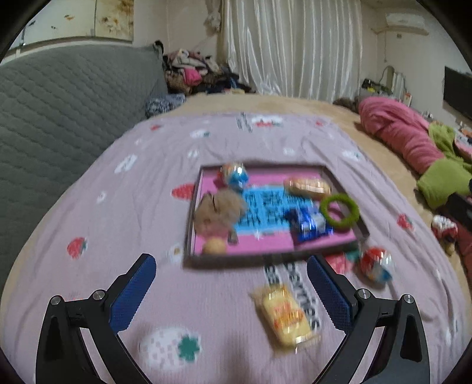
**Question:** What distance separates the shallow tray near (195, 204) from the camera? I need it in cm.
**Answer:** Close to 32.4 centimetres.

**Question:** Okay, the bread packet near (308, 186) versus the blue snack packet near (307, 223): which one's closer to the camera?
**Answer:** Going with the blue snack packet.

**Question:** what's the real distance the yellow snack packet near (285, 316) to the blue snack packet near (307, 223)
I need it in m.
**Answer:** I get 0.155 metres.

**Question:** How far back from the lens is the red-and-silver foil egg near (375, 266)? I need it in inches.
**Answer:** It's about 7.7 inches away.

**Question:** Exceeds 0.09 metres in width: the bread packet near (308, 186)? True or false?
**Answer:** False

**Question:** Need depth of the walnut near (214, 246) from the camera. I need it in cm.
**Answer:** It's about 25.4 centimetres away.

